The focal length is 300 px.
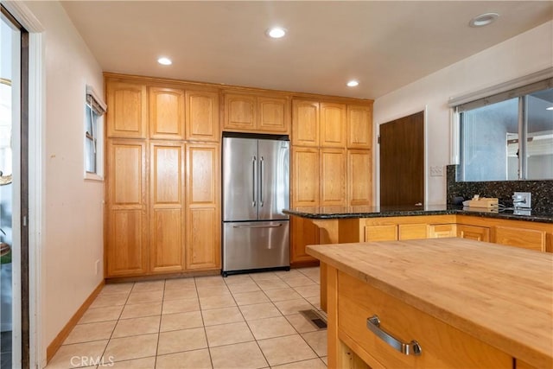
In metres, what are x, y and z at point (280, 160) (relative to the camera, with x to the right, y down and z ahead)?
(0.05, -0.32, 3.98)

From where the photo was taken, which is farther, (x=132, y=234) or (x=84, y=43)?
(x=132, y=234)

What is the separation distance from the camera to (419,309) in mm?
595

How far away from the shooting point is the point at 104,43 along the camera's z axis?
2.75 metres

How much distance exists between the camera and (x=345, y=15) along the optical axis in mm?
2312

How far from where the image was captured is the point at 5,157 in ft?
6.01

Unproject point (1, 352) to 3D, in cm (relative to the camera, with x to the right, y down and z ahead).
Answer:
(-171, 104, 186)

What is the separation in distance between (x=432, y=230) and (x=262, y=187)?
207 cm

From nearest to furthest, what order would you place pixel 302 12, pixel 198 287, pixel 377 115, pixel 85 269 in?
pixel 302 12, pixel 85 269, pixel 198 287, pixel 377 115

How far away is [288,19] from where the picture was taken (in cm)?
236

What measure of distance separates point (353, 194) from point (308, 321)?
7.74 ft

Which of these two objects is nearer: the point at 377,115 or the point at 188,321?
the point at 188,321

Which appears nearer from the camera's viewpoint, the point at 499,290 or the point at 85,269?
the point at 499,290

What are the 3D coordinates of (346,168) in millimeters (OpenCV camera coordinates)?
(1036, -242, 4422)

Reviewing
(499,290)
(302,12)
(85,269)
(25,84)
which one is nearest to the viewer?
(499,290)

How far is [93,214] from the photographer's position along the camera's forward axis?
2.98 meters

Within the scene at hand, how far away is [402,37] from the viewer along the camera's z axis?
264cm

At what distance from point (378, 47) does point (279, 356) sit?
8.98 ft

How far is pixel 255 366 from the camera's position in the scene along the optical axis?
1.85 metres

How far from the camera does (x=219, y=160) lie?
3838mm

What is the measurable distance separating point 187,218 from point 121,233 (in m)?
0.76

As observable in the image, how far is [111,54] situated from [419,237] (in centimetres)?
331

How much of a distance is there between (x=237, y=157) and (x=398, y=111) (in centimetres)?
225
